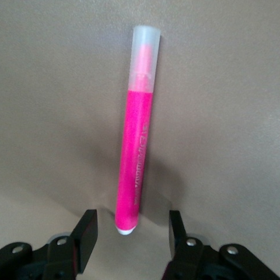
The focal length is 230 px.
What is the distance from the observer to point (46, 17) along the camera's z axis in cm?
13.7

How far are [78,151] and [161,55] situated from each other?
0.084 metres

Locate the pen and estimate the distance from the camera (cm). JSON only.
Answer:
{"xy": [135, 151], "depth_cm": 13.6}

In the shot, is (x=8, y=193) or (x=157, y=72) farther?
(x=8, y=193)

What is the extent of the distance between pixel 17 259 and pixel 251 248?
15.0cm

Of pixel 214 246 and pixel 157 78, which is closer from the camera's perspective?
pixel 157 78

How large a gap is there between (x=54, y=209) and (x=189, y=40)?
0.494ft

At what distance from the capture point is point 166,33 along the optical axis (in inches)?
5.14

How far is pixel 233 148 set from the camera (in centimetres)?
14.3

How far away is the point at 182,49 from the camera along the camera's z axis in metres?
0.132

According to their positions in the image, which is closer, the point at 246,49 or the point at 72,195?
the point at 246,49

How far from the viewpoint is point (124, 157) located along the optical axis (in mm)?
139

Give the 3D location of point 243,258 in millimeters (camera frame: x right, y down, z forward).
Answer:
(46, 54, 99)

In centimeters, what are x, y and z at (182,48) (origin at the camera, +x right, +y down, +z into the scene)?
(2.5, -5.4, 13.2)

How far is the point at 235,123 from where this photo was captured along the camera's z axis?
0.139 m

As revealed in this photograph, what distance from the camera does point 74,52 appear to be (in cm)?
14.0

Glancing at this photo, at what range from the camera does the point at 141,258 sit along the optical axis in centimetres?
17.4

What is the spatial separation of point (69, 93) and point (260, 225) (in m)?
0.159
